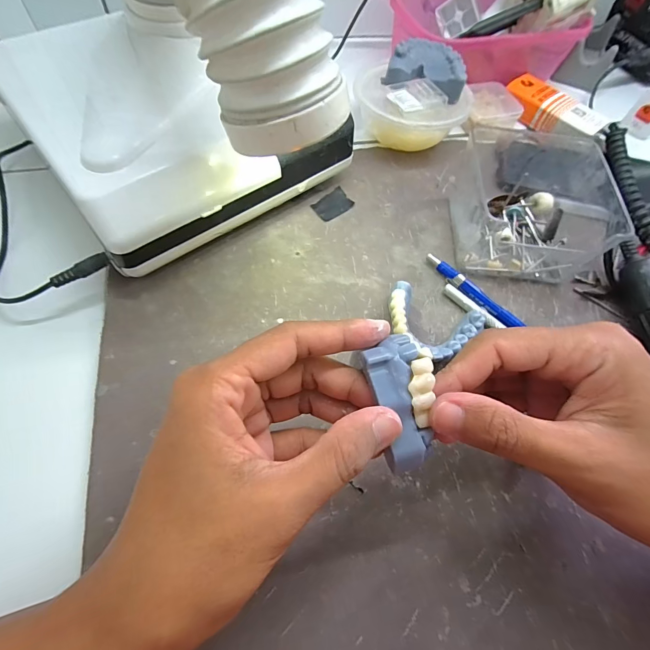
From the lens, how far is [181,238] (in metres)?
0.238

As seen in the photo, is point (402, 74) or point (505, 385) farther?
point (402, 74)

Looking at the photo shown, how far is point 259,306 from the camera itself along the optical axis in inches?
10.05

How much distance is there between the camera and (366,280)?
0.272 metres

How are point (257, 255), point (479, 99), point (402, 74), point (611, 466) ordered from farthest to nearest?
point (479, 99), point (402, 74), point (257, 255), point (611, 466)

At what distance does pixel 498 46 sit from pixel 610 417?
0.405m

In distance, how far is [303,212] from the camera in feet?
0.978

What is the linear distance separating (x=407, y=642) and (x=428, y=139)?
1.139 feet

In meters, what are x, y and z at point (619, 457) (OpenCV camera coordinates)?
(0.105, 0.047, 0.132)

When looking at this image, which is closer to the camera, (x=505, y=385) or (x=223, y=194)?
(x=505, y=385)

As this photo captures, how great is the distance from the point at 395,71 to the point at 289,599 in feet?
1.246

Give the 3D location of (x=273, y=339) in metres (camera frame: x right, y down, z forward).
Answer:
(-0.021, 0.006, 0.151)

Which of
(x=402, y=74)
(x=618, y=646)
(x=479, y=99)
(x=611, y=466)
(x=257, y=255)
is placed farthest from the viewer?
(x=479, y=99)

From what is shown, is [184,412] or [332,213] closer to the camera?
[184,412]

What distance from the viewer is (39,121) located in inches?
8.67

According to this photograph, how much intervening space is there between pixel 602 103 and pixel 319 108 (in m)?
0.459

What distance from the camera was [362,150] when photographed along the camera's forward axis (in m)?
0.340

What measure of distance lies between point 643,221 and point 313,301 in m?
0.274

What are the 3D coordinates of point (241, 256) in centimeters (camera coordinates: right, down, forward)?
(-6.2, -5.1, 27.4)

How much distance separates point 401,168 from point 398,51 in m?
0.093

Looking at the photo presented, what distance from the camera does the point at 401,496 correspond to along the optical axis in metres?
0.206

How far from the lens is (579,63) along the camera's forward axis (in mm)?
409

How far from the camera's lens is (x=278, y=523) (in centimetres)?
12.2
